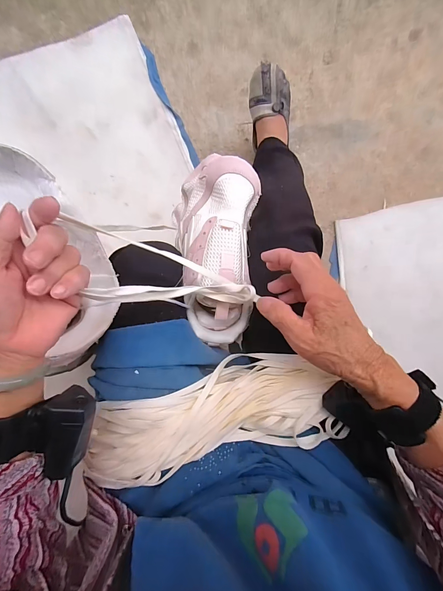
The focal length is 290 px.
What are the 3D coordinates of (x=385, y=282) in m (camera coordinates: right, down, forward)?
(0.412, -0.032, 0.729)

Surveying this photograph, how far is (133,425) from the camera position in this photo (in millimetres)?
316

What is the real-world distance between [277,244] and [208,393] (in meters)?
0.196

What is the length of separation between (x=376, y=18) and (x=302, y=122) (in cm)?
34.7

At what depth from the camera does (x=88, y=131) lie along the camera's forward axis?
766 millimetres

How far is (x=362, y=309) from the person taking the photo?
0.723 metres

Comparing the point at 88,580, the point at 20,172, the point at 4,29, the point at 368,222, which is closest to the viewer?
the point at 88,580

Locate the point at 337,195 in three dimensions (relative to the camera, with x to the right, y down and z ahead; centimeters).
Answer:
(29.6, -25.5, 74.0)

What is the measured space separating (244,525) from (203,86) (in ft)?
3.017

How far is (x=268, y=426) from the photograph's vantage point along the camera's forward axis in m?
0.319

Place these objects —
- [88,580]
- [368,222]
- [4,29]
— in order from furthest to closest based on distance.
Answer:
[4,29] > [368,222] > [88,580]

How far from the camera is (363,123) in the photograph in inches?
29.61

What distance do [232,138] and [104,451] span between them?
29.47 inches

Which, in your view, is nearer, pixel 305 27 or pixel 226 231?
pixel 226 231

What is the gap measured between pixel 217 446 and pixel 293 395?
4.02 inches

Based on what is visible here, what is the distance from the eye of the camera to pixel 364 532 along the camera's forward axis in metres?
0.225

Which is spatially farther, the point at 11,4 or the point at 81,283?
the point at 11,4

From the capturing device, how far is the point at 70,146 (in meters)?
0.752

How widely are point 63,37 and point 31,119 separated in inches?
10.61

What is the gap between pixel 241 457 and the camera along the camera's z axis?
0.313 m

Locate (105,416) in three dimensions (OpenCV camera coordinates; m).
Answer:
(-0.132, 0.137, 0.328)

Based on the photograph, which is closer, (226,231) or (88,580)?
(88,580)

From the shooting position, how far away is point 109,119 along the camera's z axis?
77.6cm
